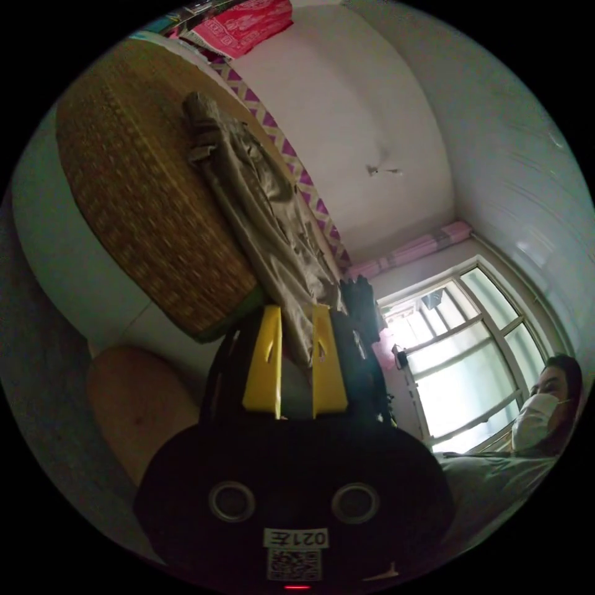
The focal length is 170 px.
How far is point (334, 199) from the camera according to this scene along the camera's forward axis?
2.202m

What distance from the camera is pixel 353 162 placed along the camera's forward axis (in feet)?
5.964

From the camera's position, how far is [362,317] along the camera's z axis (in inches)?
44.69

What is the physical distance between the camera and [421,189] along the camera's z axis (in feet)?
6.624

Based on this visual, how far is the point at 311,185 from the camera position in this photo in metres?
2.028

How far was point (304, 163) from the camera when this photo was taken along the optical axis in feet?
5.932

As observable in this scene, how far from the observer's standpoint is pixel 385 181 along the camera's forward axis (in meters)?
1.998

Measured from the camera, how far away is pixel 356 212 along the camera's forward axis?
93.25 inches

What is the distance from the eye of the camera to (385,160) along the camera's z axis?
176.3 cm
